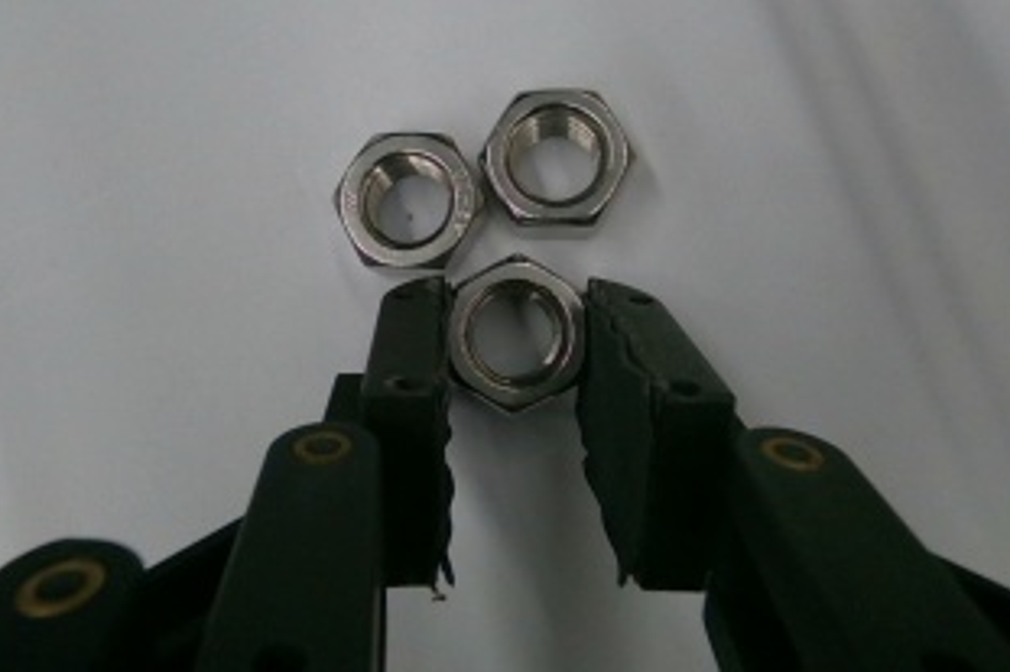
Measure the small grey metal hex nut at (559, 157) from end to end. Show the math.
Real size ~ 2.3 cm
Edges: (482, 157), (634, 157)
Size in pixels = 634 - 482 = 152 px
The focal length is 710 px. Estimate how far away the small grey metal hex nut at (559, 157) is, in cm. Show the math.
Depth = focal length * real size / size in pixels = 710 * 2.3 / 152 = 10.7 cm
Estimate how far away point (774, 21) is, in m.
0.114
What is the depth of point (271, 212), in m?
0.122
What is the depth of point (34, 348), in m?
0.125
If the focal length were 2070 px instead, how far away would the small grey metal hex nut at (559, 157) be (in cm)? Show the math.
Depth = focal length * real size / size in pixels = 2070 * 2.3 / 152 = 31.3 cm
